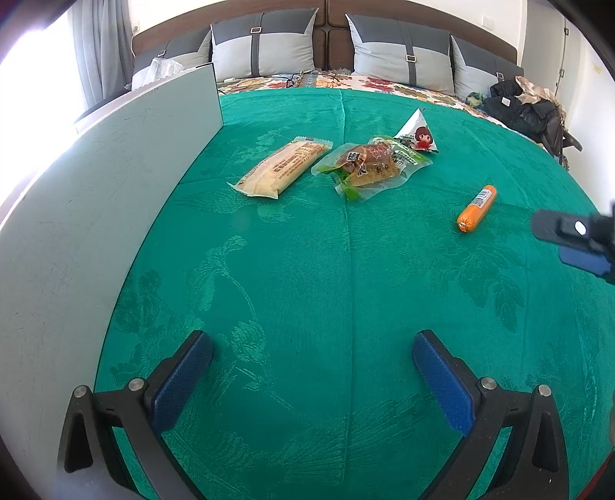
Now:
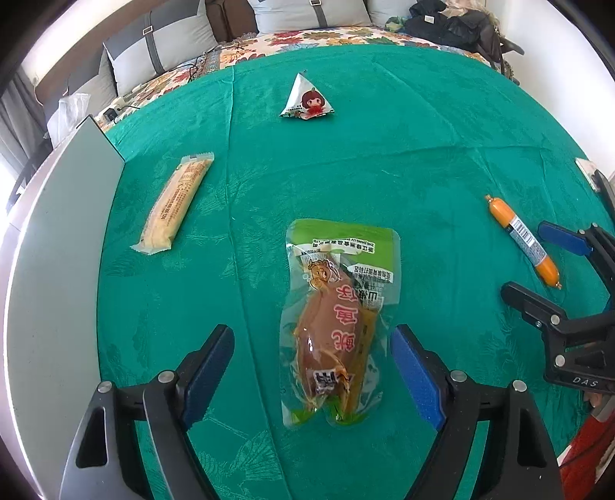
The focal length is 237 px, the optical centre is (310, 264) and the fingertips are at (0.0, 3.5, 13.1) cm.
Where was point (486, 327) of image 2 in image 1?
[546, 356]
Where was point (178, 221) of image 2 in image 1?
[289, 180]
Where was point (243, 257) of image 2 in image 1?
[356, 232]
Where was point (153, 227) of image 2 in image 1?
[261, 175]
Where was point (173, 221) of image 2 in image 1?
[286, 178]
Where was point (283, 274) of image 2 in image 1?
[395, 257]
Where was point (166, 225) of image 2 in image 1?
[278, 178]
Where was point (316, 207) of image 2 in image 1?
[426, 216]
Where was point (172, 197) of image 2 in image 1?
[288, 159]
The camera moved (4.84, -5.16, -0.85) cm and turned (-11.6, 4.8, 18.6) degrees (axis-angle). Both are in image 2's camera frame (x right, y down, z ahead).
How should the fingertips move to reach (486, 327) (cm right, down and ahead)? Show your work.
In image 1: (546, 356)
Lens distortion: too large to triangulate
Estimated depth ~ 11.6 cm
Right of the camera ~ 11.2 cm
Down from the camera ~ 4.1 cm
From the fingertips = (right, down, depth) - fingertips = (11.2, 4.1, 11.6) - (0.0, 3.5, 13.1) = (11.2, 0.6, -1.5) cm
Between the fingers? no
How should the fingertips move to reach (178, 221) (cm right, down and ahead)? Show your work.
In image 1: (289, 180)
Lens distortion: noticeable, but triangulation still works here
With the camera's turn undone = (289, 180) rotated by (11.6, -4.8, -18.6) degrees = (229, 136)
Parallax in y = 136 - 221 = -85 px
Pixels from centre = 136 - 264 = -128 px
Depth = (focal length * move down - pixels from centre * move ahead) / parallax = (237 * (-5.16) - (-128) * (-0.85)) / (-85) = (-1222.92 - 108.8) / (-85) = -1331.72 / (-85) = 15.7 cm
Right of the camera ~ -10.0 cm
Down from the camera ~ -3.2 cm
From the fingertips = (right, down, depth) - fingertips = (-10.0, -3.2, 15.7) - (0.0, 3.5, 13.1) = (-10.0, -6.7, 2.6) cm
Between the fingers? no
